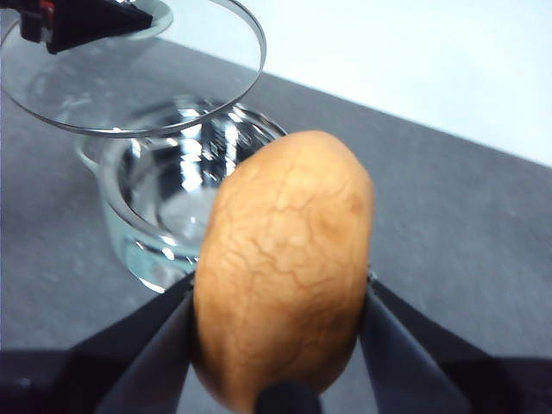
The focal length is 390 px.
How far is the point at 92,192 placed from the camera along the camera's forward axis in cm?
56.9

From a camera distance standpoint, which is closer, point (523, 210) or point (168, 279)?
point (168, 279)

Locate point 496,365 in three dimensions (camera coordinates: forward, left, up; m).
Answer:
(0.063, -0.034, -0.026)

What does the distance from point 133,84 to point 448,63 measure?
59.0 centimetres

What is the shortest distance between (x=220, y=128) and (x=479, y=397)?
0.497m

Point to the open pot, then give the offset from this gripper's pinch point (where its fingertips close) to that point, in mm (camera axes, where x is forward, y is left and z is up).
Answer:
[178, 202], offset (447, 155, 35)

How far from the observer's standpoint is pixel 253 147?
533mm

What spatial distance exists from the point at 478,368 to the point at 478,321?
0.544 meters

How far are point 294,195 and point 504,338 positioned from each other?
0.554 metres

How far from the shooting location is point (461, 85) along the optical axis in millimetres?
735

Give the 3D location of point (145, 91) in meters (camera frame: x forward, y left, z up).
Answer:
(0.737, 0.260, 0.215)

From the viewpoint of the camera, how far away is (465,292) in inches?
22.26

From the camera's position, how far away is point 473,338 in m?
0.522

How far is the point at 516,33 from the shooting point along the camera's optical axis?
25.45 inches

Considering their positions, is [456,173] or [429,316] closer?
[429,316]

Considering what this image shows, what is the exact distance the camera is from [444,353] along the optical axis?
8.3 centimetres

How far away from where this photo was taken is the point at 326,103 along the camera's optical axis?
804 mm

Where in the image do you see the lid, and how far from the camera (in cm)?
(129, 73), 76.2 cm

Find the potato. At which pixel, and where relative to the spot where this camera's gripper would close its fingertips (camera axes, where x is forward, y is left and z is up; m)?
[285,241], offset (-0.029, 0.000, 0.021)

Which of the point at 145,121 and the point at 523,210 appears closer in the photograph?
the point at 145,121
